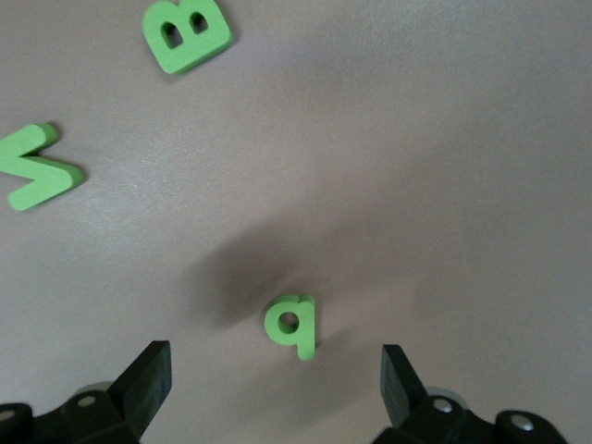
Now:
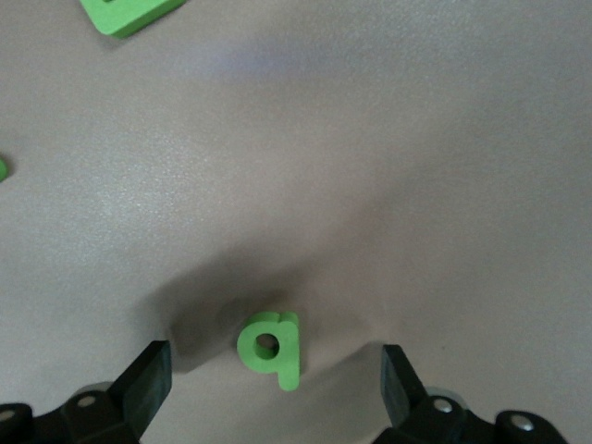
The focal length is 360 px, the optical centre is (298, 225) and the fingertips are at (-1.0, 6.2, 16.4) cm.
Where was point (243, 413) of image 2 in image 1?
[267, 378]
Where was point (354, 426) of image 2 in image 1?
[360, 395]
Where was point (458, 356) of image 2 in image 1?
[449, 335]
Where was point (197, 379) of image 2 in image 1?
[229, 348]
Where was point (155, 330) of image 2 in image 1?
[192, 304]
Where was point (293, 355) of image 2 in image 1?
[310, 331]
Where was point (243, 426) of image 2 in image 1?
[267, 390]
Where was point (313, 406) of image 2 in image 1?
[325, 375]
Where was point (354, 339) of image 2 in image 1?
[362, 316]
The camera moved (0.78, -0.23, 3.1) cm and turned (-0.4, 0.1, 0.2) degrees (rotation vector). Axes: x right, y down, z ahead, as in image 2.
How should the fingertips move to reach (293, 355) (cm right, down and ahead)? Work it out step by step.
In image 1: (310, 331)
Lens distortion: small
Corrected for the turn = (310, 331) rotated by (0.4, -0.1, -0.2) degrees = (310, 328)
Shift in y = 328 - 355 = -27 px
Pixels from centre = 328 - 225 = 103 px
Depth = (focal length * move down - pixels from centre * move ahead) / shift = (360 * (-0.23) - 103 * 3.1) / (-27) = (-82.8 - 319.3) / (-27) = -402.1 / (-27) = 14.9 cm
Right of the camera = (x - centre x) * depth / focal length = (293 - 298) * 14.9 / 360 = -0.2 cm
Down from the camera = (y - centre y) * depth / focal length = (355 - 225) * 14.9 / 360 = 5.4 cm
From the fingertips = (right, down, depth) - fingertips = (-0.2, 5.4, 14.9) - (-1.0, 6.2, 16.4) = (0.8, -0.8, -1.5) cm
Would closing now pinch that exact spot? yes
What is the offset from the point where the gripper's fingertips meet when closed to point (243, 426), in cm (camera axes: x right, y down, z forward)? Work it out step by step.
In image 1: (267, 390)
Lens distortion: small
Corrected for the turn = (267, 390) rotated by (0.4, -0.1, -0.2) degrees = (267, 387)
Shift in y = 387 - 426 = -39 px
Pixels from centre = 387 - 225 = 162 px
Depth = (focal length * move down - pixels from centre * move ahead) / shift = (360 * (-0.23) - 162 * 3.1) / (-39) = (-82.8 - 502.2) / (-39) = -585 / (-39) = 15.0 cm
Right of the camera = (x - centre x) * depth / focal length = (243 - 298) * 15.0 / 360 = -2.3 cm
Down from the camera = (y - centre y) * depth / focal length = (426 - 225) * 15.0 / 360 = 8.4 cm
From the fingertips = (right, down, depth) - fingertips = (-2.3, 8.4, 15.0) - (-1.0, 6.2, 16.4) = (-1.3, 2.2, -1.4) cm
Would closing now pinch that exact spot? no
